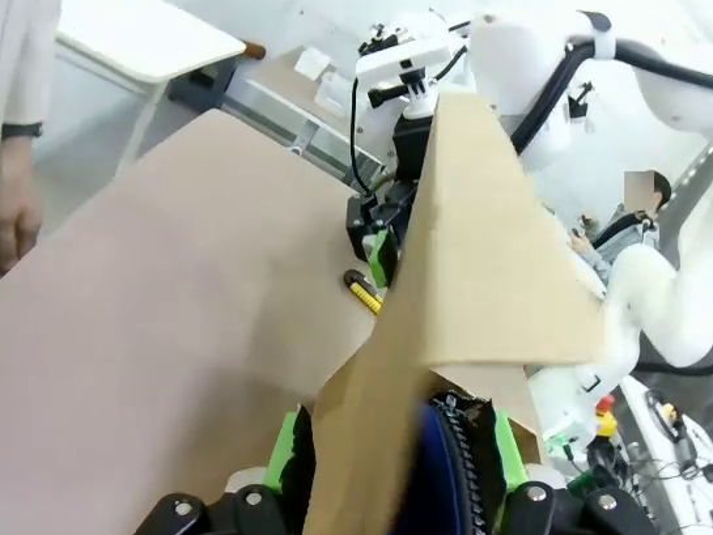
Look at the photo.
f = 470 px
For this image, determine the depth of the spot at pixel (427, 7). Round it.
The camera is 263 centimetres from the spot at pixel (427, 7).
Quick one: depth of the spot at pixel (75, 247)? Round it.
The camera is 35 centimetres from the spot at pixel (75, 247).
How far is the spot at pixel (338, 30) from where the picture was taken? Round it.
About 274 centimetres.
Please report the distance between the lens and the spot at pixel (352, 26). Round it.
Somewhere near 273 centimetres.
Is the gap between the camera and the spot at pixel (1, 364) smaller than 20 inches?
yes
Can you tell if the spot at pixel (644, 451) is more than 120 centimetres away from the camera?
no
